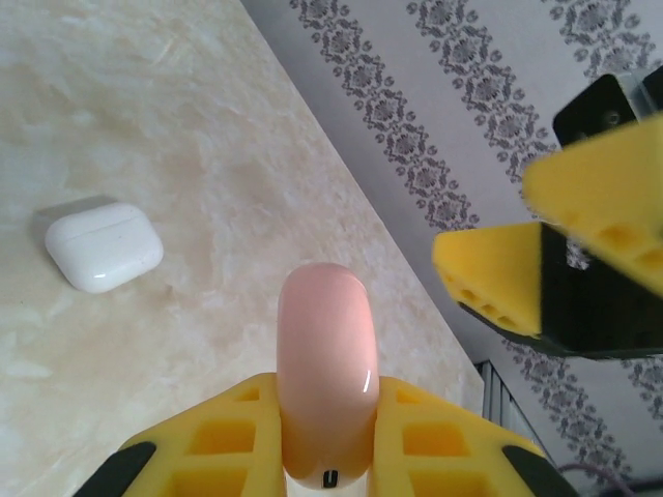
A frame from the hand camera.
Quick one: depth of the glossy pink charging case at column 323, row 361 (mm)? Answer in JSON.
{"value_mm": 75}

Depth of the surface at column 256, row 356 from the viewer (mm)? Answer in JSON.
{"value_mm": 291}

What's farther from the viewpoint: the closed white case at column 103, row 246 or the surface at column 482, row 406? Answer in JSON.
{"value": "surface at column 482, row 406"}

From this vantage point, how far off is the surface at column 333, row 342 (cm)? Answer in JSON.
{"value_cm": 7.7}

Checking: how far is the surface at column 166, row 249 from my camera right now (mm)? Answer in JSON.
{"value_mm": 273}

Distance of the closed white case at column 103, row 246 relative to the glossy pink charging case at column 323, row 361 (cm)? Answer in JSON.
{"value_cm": 18.6}

